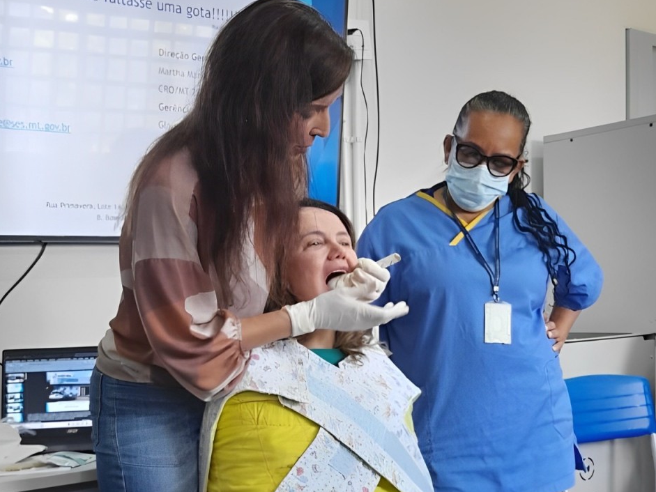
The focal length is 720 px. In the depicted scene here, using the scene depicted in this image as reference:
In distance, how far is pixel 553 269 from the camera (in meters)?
1.70

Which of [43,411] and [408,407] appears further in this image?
[43,411]

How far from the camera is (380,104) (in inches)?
109

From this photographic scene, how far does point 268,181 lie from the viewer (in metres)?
1.04

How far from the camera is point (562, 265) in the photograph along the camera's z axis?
1718 millimetres

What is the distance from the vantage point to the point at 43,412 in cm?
186

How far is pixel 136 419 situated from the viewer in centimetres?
105

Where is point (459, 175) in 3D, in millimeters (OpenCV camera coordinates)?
(301, -160, 1637)

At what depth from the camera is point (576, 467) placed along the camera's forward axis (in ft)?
5.90

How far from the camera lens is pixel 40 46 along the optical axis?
2.08 m

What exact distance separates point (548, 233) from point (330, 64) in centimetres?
82

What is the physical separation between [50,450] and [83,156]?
2.89ft

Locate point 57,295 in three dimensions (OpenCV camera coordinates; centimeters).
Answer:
(-81, 15, 214)

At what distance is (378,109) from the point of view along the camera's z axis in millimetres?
2763

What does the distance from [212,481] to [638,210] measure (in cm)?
229

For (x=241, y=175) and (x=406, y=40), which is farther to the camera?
(x=406, y=40)

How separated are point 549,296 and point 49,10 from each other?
2182 mm

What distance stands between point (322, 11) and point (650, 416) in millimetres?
1795

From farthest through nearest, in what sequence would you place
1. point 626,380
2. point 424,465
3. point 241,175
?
point 626,380
point 424,465
point 241,175

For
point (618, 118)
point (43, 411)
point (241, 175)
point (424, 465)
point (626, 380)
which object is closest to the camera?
point (241, 175)

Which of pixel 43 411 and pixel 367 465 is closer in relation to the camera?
pixel 367 465

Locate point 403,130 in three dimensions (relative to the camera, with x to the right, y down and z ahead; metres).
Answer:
(0.30, -0.46, 2.83)

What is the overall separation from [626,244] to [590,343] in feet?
1.74
